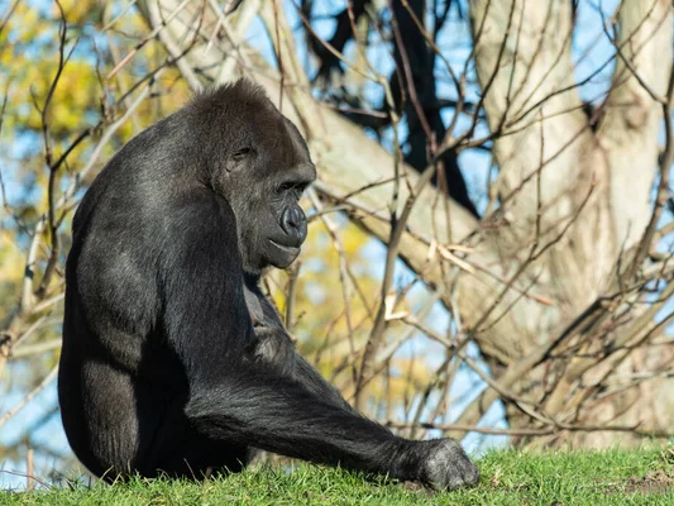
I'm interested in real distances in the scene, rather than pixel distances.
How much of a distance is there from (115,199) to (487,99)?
11.6 m

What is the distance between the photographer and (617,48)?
13.6 m

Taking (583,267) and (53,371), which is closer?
(53,371)

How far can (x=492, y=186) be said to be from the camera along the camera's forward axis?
59.7 feet

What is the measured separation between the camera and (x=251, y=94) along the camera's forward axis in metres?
10.7

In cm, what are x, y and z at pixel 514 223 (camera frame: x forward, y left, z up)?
(2056, -173, 29)

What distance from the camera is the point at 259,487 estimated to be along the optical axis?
8409mm

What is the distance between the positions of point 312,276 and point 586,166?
56.1ft

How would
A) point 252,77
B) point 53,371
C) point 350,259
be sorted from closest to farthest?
point 53,371 → point 252,77 → point 350,259

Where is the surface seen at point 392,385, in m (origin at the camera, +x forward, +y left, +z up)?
(40.52, -1.07, -2.55)

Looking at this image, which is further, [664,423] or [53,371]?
[664,423]

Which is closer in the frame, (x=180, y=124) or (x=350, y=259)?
(x=180, y=124)

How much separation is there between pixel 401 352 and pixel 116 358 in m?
27.3

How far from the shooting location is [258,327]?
10.5m

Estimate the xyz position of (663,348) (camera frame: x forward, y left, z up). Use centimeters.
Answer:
(2222, -345, -101)

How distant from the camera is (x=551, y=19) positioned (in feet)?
68.1

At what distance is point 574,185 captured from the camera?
21.5 meters

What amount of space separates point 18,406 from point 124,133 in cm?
1592

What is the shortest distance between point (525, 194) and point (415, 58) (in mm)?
3687

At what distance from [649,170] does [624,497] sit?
46.7 feet

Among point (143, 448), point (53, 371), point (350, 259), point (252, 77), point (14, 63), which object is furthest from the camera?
point (350, 259)

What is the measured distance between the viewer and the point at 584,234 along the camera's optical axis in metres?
21.6

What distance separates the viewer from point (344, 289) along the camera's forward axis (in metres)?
16.2
